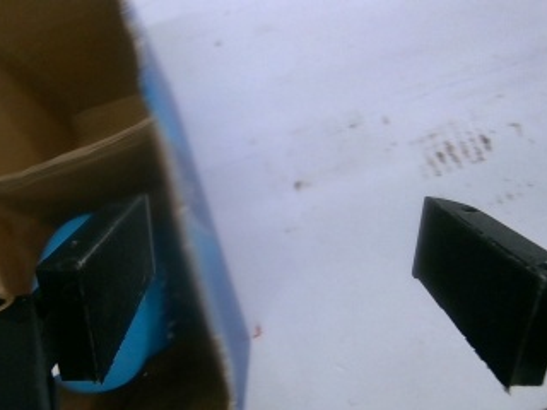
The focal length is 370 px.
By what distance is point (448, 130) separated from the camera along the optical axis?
35.7cm

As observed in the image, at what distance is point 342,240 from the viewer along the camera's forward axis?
34.1 cm

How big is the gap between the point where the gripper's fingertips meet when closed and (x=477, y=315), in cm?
5.5

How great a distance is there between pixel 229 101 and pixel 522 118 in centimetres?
27.5

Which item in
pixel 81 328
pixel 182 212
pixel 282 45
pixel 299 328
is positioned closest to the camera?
pixel 81 328

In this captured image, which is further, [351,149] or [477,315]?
[351,149]

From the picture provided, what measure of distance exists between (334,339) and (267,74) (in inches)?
9.84

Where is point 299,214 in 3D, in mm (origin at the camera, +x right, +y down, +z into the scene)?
(23, 9, 340)

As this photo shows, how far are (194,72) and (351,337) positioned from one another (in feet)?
0.925

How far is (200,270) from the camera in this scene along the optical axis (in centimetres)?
17.6

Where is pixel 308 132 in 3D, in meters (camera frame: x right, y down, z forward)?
(0.032, -0.067, 0.348)

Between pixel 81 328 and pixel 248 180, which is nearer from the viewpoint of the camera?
pixel 81 328

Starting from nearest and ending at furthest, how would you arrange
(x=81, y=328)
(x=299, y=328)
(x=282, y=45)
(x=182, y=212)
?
(x=81, y=328), (x=182, y=212), (x=299, y=328), (x=282, y=45)

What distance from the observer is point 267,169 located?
34.2cm

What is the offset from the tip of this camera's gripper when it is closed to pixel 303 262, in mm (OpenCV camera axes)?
(24, 44, 222)

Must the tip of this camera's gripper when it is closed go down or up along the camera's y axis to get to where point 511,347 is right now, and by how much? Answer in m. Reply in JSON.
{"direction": "down", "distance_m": 0.020}

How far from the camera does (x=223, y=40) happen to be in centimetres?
35.0

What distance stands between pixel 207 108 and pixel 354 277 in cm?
20.5

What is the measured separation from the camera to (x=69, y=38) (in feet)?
0.782

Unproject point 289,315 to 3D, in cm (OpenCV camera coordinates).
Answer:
(1.4, 9.8, 33.1)

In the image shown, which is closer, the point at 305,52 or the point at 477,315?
the point at 477,315

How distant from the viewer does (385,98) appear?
0.356 meters

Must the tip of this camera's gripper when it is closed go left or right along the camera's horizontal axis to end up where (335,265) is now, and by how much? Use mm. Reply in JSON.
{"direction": "right", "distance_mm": 54}

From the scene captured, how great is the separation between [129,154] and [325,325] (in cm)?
22.9

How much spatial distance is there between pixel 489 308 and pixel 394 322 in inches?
10.89

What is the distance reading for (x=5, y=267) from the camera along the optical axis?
0.174 m

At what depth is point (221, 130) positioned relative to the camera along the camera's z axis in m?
0.342
